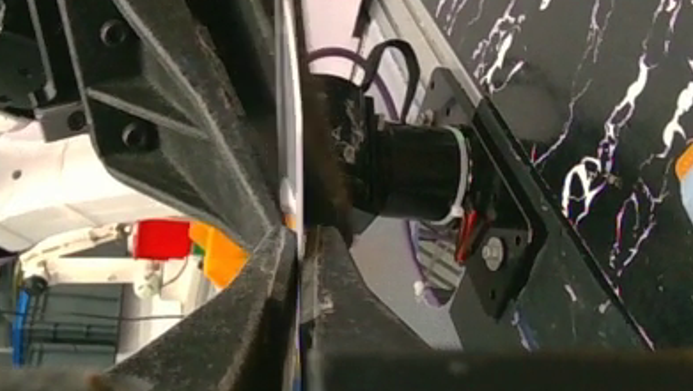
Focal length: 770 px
> In three-dimensional space, how far apart are the spot at pixel (481, 299) and the spot at pixel (447, 246)? Measure in cm.
6.7 cm
> Give me the range from the camera to the spot at pixel (419, 207). Measure in cm.
47.9 cm
> Say the depth of the spot at pixel (447, 246). Measure in cm.
52.4 cm
> Which of the spot at pixel (238, 308) and the spot at pixel (481, 299) is the camera farther from?
The spot at pixel (481, 299)
> The spot at pixel (518, 250) to the spot at pixel (445, 296), how far? Measure in cm.
10.8 cm
> Estimate how far from the lens the spot at pixel (445, 296) is. Measure in cm.
52.7 cm
